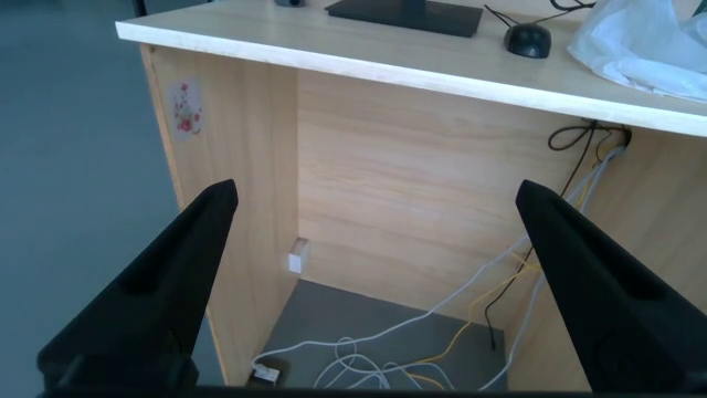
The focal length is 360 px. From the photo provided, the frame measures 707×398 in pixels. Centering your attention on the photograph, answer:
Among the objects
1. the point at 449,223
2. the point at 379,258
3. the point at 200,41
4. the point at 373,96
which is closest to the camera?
the point at 200,41

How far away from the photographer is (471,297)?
108.0 centimetres

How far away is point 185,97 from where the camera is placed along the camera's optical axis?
55.5 cm

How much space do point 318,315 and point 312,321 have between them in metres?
0.03

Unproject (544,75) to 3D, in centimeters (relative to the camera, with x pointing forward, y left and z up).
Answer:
(37.5, -20.5, 13.9)

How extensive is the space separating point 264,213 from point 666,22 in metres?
0.76

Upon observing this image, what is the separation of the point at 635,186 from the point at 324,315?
0.85 metres

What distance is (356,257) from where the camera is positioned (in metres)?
1.10

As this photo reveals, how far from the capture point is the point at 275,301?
1.06 m

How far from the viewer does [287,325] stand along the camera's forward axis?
1.10 m

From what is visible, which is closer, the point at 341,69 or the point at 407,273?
the point at 341,69

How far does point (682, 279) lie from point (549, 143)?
0.36 meters

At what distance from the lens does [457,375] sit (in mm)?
1024

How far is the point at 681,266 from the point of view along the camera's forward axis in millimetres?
519

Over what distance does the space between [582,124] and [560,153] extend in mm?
72

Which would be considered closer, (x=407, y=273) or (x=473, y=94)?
(x=473, y=94)

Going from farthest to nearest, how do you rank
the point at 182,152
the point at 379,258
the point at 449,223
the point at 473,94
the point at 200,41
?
the point at 379,258, the point at 449,223, the point at 182,152, the point at 200,41, the point at 473,94

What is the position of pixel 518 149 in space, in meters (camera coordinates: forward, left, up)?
(0.808, -0.382, 0.131)

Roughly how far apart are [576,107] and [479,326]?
0.92 meters

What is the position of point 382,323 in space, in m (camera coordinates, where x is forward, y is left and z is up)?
(1.115, -0.103, -0.358)

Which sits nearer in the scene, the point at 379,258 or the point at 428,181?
the point at 428,181

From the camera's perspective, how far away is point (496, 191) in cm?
87.5

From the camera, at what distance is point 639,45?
37.0 centimetres
